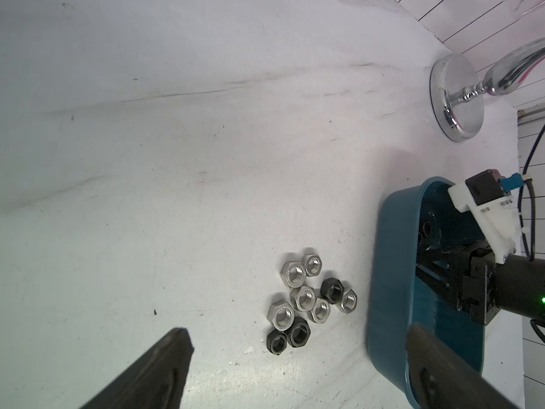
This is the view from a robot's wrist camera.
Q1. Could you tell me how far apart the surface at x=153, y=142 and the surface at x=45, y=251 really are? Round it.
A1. 10cm

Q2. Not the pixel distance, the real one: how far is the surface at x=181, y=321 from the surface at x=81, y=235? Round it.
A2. 10cm

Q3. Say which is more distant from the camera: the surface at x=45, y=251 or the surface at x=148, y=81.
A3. the surface at x=148, y=81

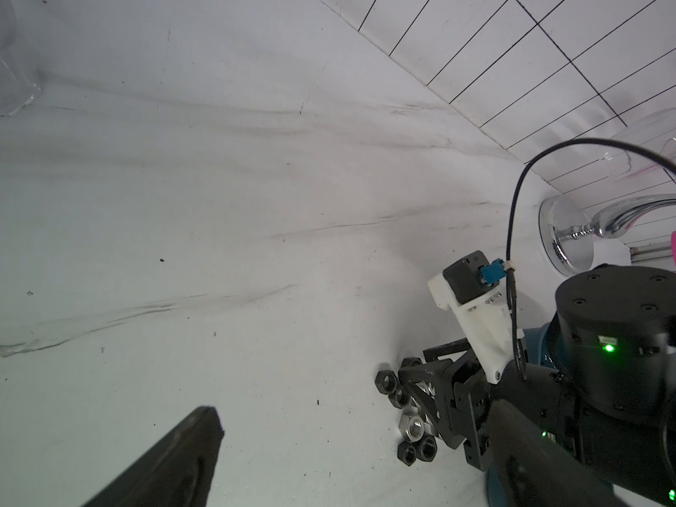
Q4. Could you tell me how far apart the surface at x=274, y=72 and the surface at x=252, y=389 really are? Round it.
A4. 31cm

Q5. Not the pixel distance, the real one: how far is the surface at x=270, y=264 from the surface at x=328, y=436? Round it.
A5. 16cm

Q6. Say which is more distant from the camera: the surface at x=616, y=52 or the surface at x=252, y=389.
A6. the surface at x=616, y=52

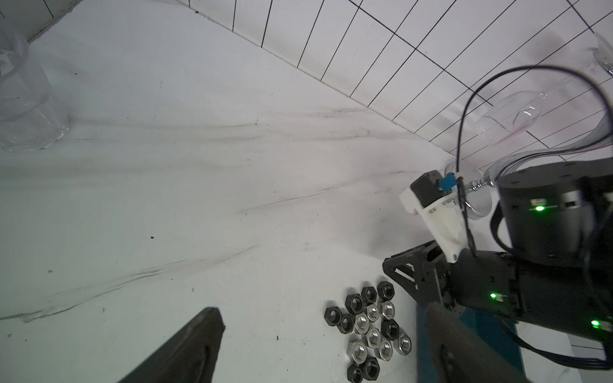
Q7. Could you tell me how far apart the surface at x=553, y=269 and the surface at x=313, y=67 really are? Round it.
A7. 45cm

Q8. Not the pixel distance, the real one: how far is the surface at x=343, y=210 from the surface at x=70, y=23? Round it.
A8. 44cm

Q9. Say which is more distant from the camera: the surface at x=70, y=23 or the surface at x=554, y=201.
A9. the surface at x=70, y=23

